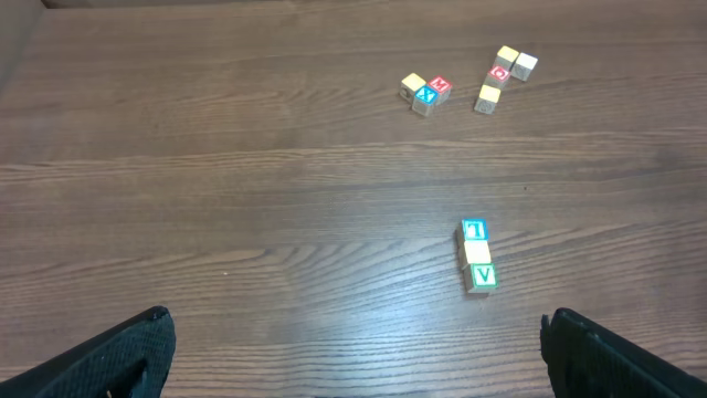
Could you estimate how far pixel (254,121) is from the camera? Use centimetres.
58.0 cm from the camera.

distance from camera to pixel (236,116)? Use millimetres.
About 584 mm from the camera.

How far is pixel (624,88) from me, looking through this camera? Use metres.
Depth: 0.633 m.

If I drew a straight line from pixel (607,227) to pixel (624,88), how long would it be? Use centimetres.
About 29.4 cm apart.

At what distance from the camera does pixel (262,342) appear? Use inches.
Its depth is about 16.8 in.

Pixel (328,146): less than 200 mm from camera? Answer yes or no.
no

